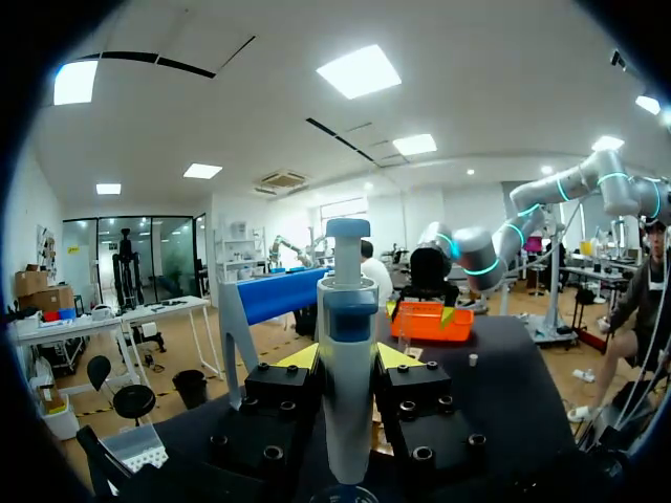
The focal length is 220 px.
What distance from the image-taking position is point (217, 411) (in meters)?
0.33

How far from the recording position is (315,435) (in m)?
0.29

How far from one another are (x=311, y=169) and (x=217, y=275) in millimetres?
2983

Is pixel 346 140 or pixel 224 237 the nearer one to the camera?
pixel 346 140

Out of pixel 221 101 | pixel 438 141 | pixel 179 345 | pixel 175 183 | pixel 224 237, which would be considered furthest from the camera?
pixel 224 237

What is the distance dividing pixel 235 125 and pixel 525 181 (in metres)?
6.03

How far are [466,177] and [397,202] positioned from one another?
188.5 cm

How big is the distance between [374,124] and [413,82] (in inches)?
36.69

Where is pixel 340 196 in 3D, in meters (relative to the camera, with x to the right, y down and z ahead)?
(-0.149, -1.708, 5.628)

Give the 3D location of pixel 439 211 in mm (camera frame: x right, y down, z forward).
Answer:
(2279, -1238, 4984)

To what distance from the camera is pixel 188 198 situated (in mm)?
4245

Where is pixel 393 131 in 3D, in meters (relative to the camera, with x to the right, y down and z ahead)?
(0.653, -1.790, 2.627)

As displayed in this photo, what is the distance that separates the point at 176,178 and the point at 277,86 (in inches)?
114.46

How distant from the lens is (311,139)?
9.083 feet

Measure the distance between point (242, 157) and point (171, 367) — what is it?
10.105 ft

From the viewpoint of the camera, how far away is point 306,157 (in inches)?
132.50

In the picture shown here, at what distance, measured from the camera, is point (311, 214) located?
6539 mm

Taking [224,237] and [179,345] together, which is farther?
[224,237]

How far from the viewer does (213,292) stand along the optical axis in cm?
438.0

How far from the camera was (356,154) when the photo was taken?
3407 millimetres

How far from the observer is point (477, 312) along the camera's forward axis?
215.7 cm

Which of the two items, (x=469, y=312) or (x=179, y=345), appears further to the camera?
(x=179, y=345)

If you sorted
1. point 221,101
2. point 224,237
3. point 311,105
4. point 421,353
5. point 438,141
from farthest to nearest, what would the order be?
point 224,237 → point 438,141 → point 311,105 → point 221,101 → point 421,353
